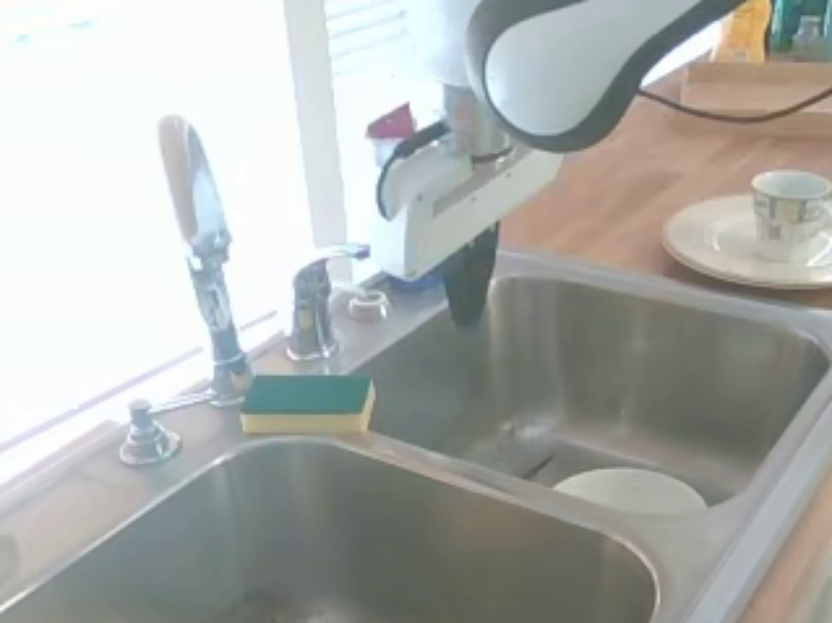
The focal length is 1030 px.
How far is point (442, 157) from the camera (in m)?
0.701
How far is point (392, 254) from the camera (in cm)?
70.8
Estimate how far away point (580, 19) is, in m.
0.533
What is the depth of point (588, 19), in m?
0.533
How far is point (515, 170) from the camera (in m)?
0.773
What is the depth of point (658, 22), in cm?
52.6
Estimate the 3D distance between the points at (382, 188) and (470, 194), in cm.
8.5
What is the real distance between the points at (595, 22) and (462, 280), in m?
0.296
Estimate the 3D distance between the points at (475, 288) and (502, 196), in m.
0.077
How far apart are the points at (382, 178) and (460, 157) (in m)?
0.067
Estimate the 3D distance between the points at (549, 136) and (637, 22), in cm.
7.8
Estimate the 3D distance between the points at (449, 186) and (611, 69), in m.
0.191
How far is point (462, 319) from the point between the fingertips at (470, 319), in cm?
1.0
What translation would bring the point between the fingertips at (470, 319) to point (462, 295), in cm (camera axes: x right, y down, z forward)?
-0.5, -1.5, -3.2
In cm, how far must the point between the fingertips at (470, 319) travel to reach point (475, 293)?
3.7
